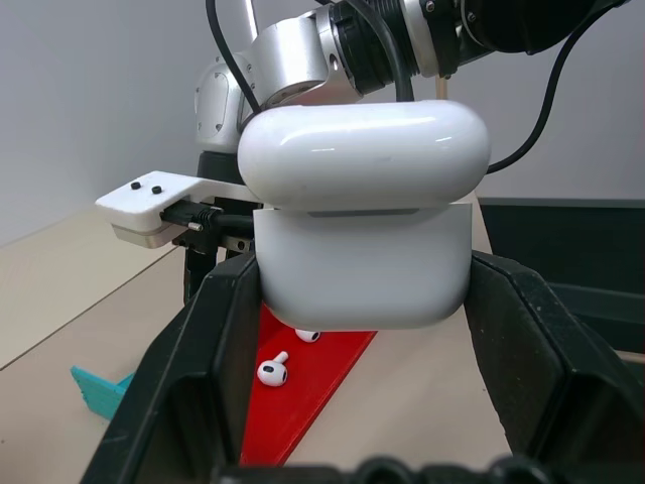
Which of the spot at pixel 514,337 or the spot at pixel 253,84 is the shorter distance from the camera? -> the spot at pixel 514,337
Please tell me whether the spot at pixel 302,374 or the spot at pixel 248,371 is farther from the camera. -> the spot at pixel 302,374
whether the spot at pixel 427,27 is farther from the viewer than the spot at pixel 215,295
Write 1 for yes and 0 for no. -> 1
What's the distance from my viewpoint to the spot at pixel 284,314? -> 9.3 cm
